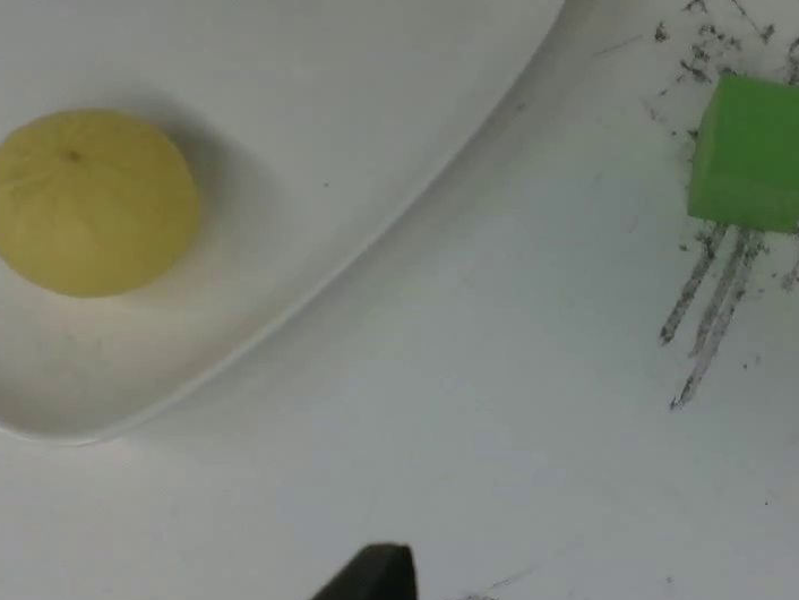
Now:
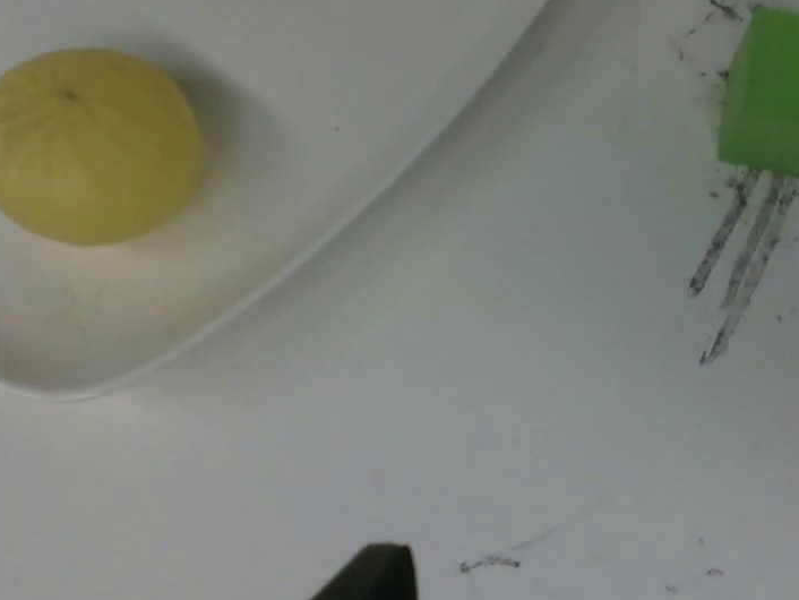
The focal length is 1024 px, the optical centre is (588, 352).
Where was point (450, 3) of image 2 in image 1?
[435, 66]
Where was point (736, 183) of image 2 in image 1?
[704, 237]
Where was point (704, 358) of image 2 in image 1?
[673, 404]
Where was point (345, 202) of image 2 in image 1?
[334, 254]
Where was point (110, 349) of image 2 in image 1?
[108, 395]
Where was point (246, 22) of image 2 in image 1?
[240, 82]
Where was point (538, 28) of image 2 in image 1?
[518, 89]
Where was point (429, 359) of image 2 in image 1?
[412, 404]
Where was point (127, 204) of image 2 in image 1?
[127, 259]
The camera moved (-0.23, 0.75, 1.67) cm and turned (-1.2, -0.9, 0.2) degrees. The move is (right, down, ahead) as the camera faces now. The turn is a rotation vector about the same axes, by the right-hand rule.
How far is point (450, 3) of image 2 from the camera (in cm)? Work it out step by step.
In image 1: (435, 66)
Lens distortion: small
Without the rotation = (435, 66) rotated by (1.2, 0.9, -0.2) degrees = (449, 44)
Shift in y = 44 - 3 = 41 px
Pixels from centre = 44 - 352 = -308 px
Depth = (focal length * move down - pixels from centre * move ahead) / shift = (1024 * 0.75 - (-308) * 1.67) / 41 = (768 - (-514.36)) / 41 = 1282.36 / 41 = 31.3 cm
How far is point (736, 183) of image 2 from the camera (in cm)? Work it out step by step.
In image 1: (704, 237)
Lens distortion: small
Without the rotation = (704, 237) rotated by (1.2, 0.9, -0.2) degrees = (720, 215)
Shift in y = 215 - 183 = 32 px
Pixels from centre = 215 - 352 = -137 px
Depth = (focal length * move down - pixels from centre * move ahead) / shift = (1024 * 0.75 - (-137) * 1.67) / 32 = (768 - (-228.79)) / 32 = 996.79 / 32 = 31.1 cm
